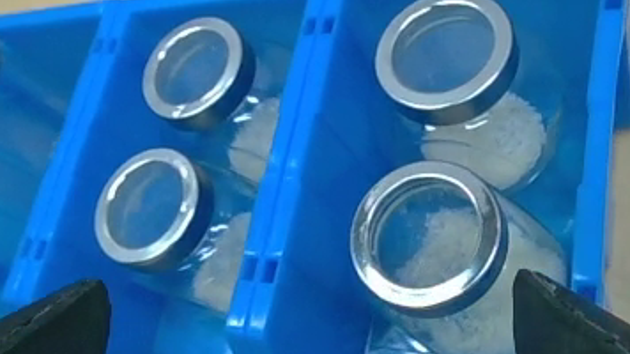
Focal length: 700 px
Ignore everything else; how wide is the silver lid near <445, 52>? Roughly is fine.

6 centimetres

